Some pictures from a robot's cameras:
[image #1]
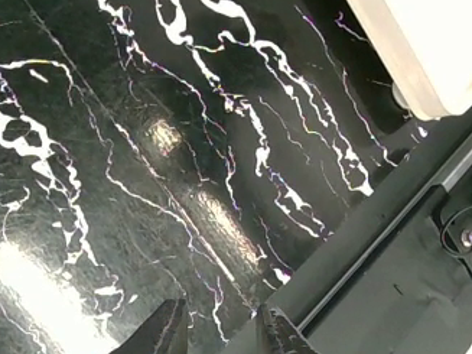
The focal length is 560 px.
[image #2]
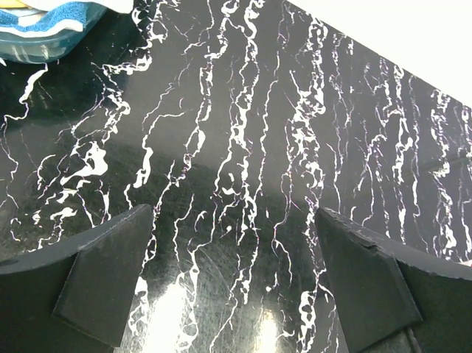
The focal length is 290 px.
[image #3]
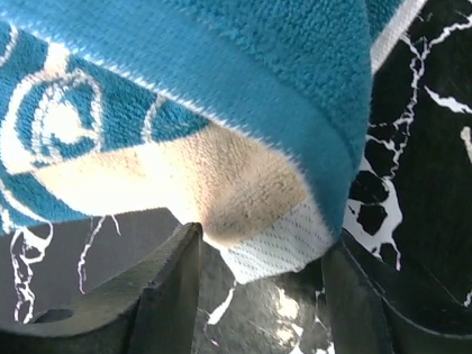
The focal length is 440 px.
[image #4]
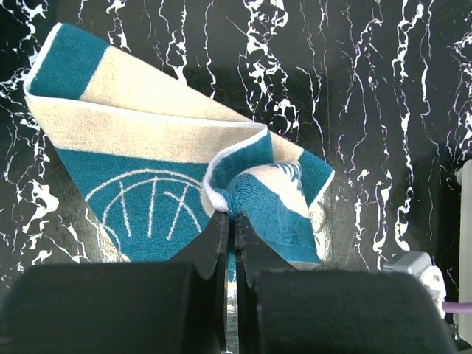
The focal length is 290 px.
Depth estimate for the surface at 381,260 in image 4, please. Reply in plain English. The distance between the camera and the surface at 381,260 in image 4 comes out to 42.4 cm.
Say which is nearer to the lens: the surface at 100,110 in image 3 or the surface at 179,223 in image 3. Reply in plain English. Of the surface at 100,110 in image 3 and the surface at 179,223 in image 3, the shallower in depth is the surface at 100,110 in image 3.
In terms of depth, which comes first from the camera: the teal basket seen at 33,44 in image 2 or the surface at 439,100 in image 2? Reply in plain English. Between the teal basket seen at 33,44 in image 2 and the surface at 439,100 in image 2, the one more in the foreground is the teal basket seen at 33,44 in image 2.
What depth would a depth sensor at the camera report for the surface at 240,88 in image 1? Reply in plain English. Relative to the camera, the surface at 240,88 in image 1 sits at a depth of 40.1 cm.
